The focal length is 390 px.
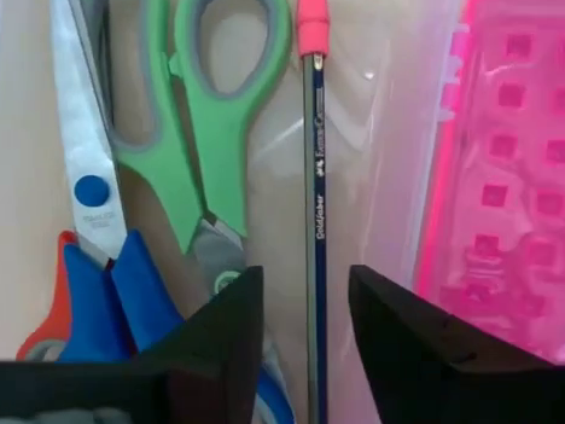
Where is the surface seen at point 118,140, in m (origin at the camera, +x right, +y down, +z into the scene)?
(-0.055, -0.024, 0.128)

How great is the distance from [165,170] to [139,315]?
0.047m

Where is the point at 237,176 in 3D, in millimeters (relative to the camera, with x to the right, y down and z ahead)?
(-15, -11, 128)

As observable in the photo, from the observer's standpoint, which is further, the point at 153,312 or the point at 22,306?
the point at 22,306

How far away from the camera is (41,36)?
142mm

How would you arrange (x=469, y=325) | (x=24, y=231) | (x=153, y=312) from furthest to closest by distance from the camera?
(x=24, y=231), (x=153, y=312), (x=469, y=325)

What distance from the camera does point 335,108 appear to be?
0.435 feet

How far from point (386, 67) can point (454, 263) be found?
6.9 centimetres

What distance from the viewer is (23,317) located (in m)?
0.144

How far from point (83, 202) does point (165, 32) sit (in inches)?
2.49

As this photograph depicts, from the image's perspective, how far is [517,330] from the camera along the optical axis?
0.423ft

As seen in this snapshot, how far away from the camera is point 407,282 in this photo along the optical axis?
133 mm

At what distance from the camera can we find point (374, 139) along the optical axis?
0.428 ft

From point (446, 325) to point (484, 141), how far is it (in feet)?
0.264

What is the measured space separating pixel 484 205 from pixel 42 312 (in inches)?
6.39

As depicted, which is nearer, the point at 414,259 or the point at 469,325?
the point at 469,325

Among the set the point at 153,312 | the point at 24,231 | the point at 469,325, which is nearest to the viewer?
the point at 469,325

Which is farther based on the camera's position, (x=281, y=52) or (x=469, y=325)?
(x=281, y=52)

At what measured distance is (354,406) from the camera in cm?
13.5

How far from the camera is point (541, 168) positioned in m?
0.127

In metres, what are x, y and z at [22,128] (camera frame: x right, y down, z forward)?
(-0.098, -0.031, 0.143)

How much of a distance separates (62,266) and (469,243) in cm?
13.4

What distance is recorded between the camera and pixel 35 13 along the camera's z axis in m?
0.142
